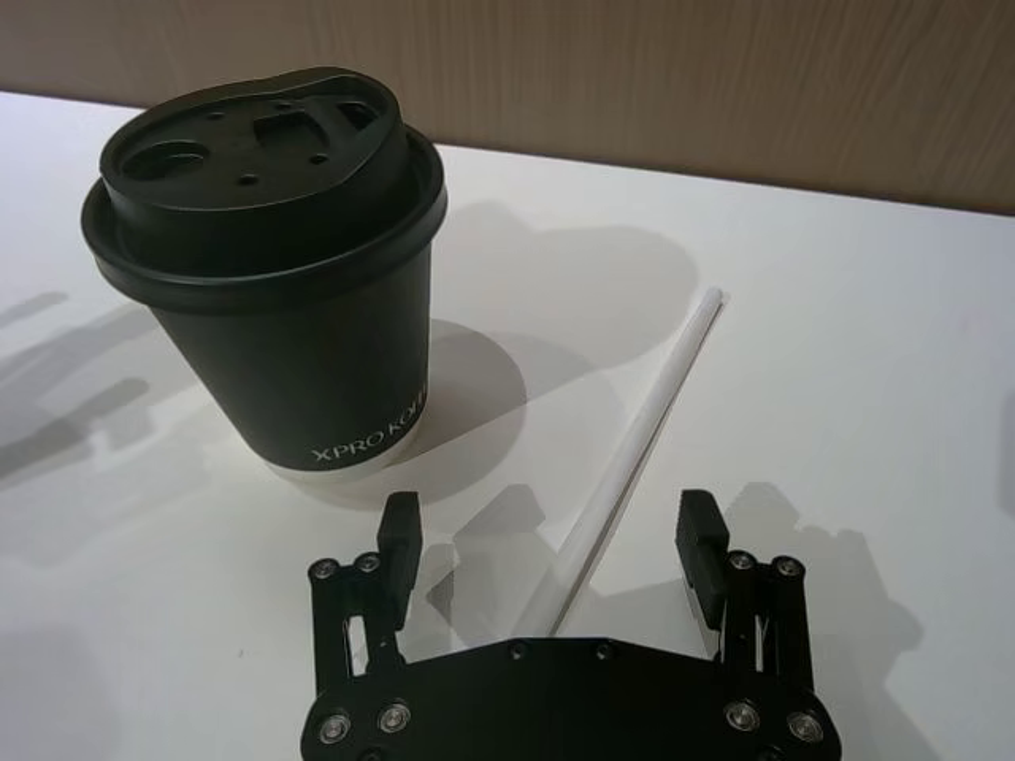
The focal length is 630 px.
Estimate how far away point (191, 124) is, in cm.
16.1
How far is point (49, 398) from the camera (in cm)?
23.6
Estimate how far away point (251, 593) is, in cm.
18.6
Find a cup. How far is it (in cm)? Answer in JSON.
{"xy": [262, 210], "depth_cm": 13.2}
